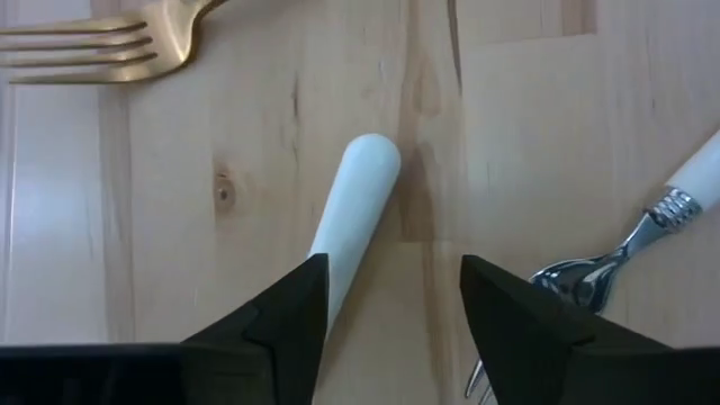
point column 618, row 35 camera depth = 114 millimeters
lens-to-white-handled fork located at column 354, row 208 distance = 113 millimeters
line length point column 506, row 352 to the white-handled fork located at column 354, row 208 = 57 millimeters
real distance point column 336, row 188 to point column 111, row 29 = 101 millimeters
